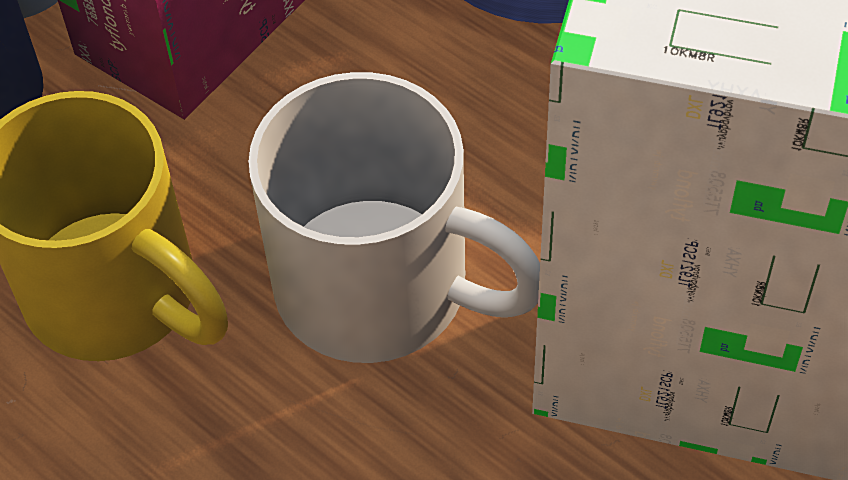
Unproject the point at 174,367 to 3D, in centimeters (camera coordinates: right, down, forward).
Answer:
(-9.7, 4.9, 64.2)

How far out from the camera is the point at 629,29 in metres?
0.460

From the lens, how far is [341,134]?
64.0 cm

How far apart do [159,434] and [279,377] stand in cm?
5.0

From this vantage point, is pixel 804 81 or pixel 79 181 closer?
pixel 804 81

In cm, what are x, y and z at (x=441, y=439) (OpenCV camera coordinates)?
(0.7, 7.5, 62.1)

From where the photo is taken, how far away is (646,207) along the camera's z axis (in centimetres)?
49.8

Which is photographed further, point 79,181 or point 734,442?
point 79,181

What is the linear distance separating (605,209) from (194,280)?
0.160 meters

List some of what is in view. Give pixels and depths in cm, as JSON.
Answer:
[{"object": "mug", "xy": [81, 192], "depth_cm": 66.3}]

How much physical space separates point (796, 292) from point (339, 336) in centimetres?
18.6

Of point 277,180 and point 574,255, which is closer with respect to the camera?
point 574,255

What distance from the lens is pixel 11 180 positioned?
62.9cm

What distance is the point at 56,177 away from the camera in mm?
650

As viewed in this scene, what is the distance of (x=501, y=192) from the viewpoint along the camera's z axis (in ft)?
2.242

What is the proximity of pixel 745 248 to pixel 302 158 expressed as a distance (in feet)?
0.662

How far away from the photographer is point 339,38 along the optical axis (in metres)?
0.733

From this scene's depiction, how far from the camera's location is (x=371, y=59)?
2.380 ft
